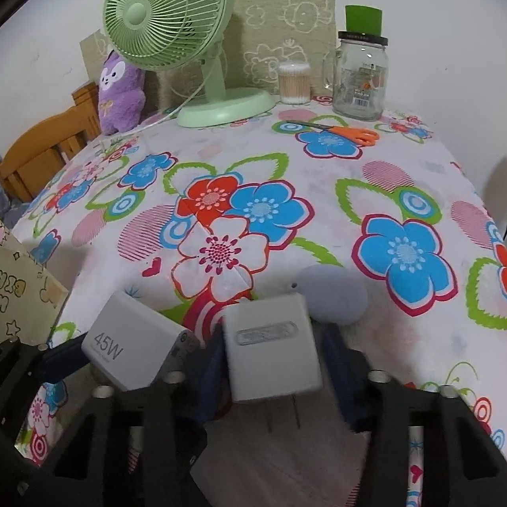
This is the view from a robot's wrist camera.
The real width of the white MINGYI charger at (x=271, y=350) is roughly 3.7 cm.
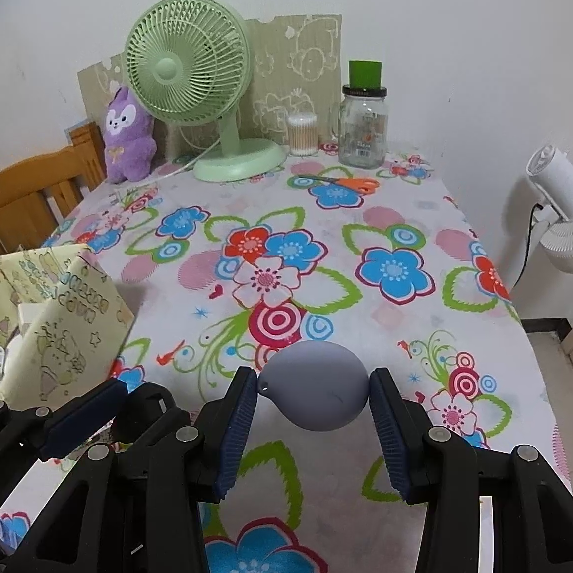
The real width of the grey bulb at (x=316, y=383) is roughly 4.2 cm.
